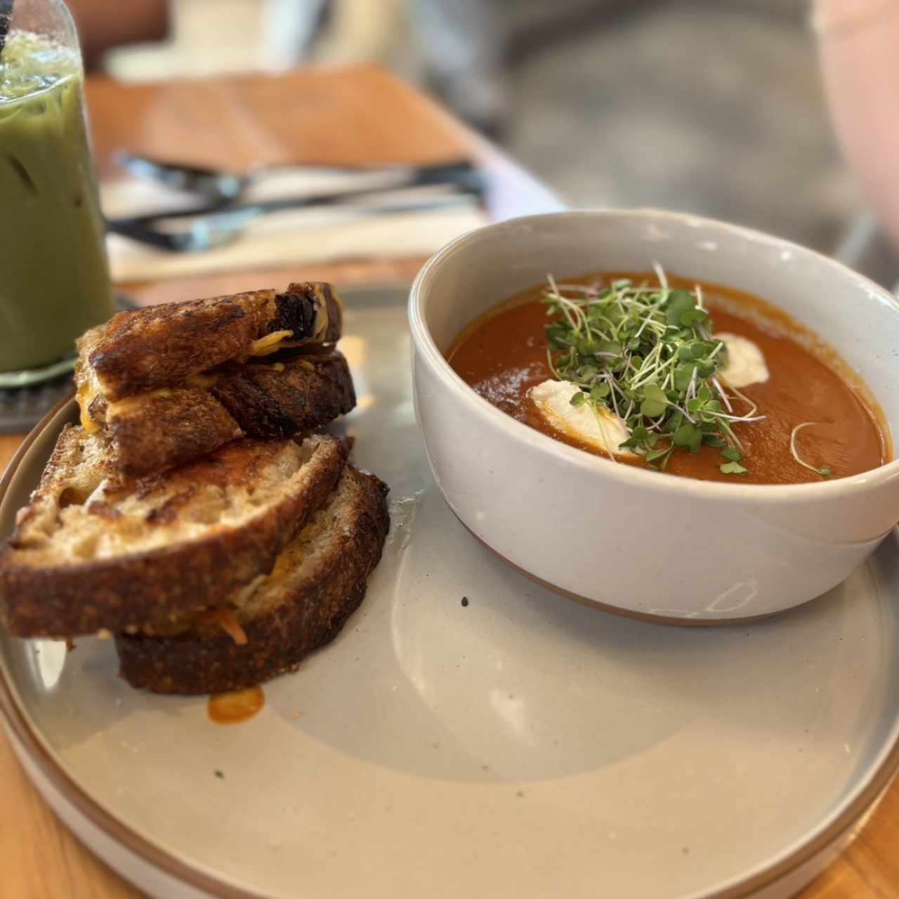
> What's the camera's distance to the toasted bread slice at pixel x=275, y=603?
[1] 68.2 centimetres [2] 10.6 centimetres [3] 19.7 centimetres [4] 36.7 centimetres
[4]
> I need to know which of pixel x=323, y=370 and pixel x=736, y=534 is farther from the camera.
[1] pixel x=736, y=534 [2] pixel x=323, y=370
[2]
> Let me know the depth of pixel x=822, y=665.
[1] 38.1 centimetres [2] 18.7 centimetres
[1]
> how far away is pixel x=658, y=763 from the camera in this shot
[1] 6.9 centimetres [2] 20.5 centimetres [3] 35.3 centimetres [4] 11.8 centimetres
[3]
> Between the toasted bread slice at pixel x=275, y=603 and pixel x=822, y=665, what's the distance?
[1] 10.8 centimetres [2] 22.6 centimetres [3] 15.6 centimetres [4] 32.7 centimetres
[3]
